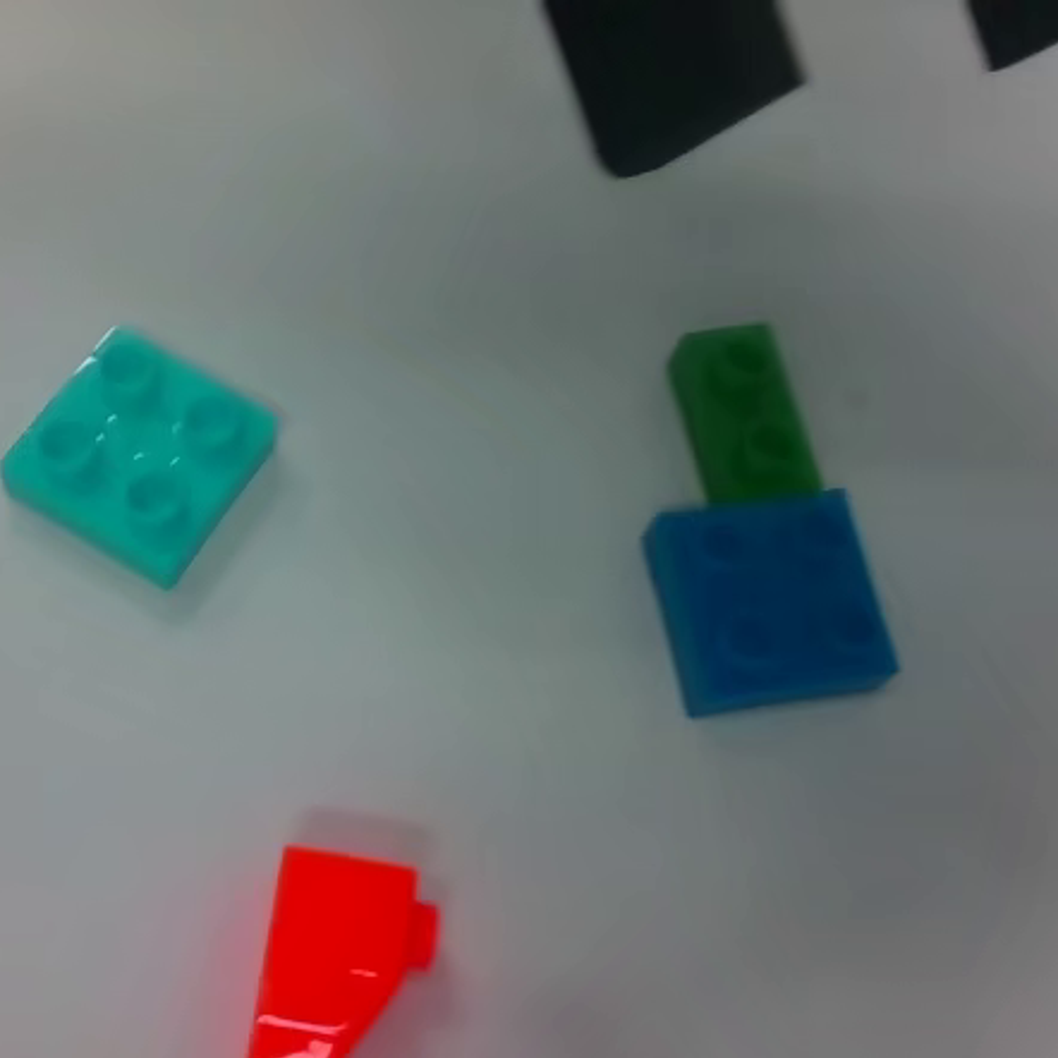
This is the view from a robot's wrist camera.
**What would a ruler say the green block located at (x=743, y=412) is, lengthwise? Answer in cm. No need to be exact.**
3

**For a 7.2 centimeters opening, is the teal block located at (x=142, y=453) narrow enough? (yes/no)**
Yes

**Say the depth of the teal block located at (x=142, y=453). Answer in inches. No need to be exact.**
9

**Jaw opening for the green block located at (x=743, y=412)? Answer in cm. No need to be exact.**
2

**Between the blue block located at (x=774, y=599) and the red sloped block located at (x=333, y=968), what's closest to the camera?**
red sloped block

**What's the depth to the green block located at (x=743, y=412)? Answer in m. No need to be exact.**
0.23

